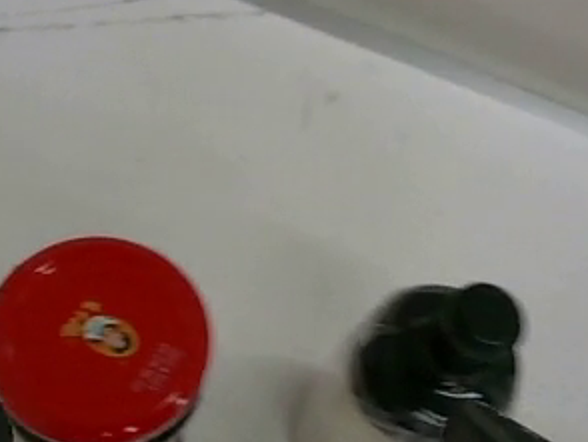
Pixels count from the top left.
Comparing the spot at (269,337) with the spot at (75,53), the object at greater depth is the spot at (75,53).
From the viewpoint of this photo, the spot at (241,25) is 0.48 metres away.
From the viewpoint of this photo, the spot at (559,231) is 0.45 metres away.
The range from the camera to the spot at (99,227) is 0.39 metres.
